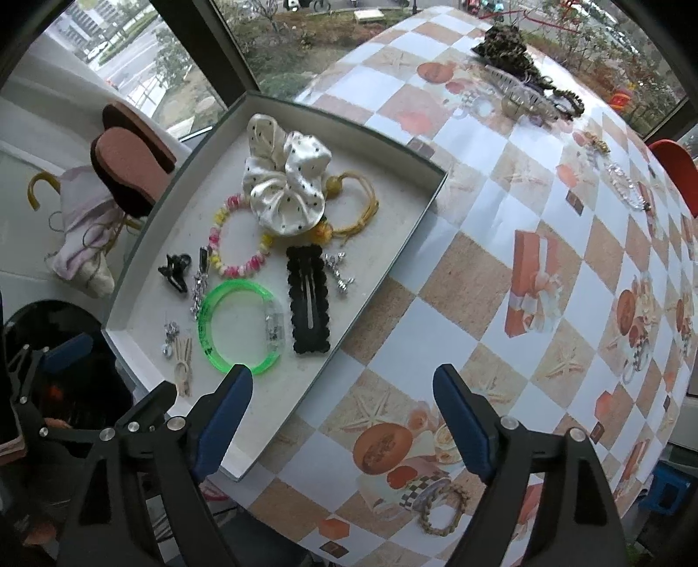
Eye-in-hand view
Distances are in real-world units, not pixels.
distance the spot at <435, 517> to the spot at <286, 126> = 16 inches
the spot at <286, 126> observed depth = 9 inches
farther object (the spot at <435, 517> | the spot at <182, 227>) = the spot at <182, 227>
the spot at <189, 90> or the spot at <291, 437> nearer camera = the spot at <291, 437>
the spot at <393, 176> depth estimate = 8 inches
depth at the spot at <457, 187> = 8 inches
